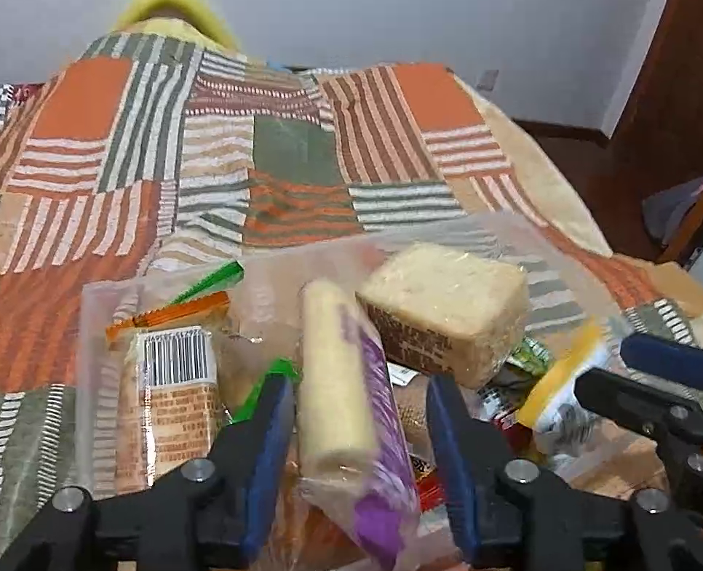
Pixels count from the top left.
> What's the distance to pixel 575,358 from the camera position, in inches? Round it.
7
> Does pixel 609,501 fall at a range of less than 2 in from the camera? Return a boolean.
false
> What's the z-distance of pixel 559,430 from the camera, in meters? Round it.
0.17
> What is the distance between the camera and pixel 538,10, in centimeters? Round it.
146
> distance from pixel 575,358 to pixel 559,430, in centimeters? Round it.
3
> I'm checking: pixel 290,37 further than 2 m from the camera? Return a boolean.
false
